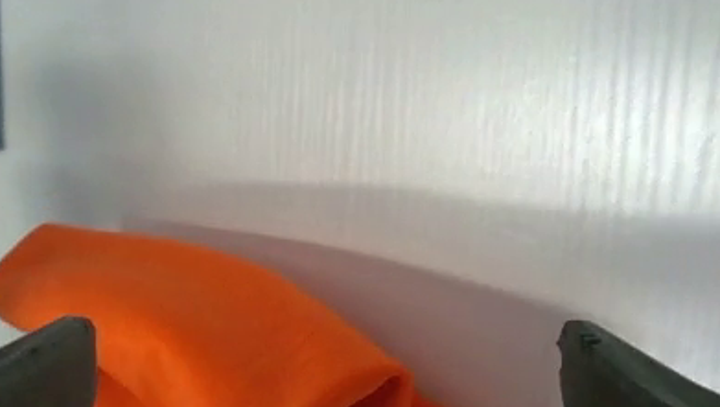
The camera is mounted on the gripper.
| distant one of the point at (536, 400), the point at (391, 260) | the point at (391, 260) |
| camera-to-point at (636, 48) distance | 0.198 meters |
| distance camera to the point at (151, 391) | 0.237 meters |
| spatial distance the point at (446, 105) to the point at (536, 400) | 0.090 meters |
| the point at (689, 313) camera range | 0.195 meters |
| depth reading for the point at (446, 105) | 0.240 meters |
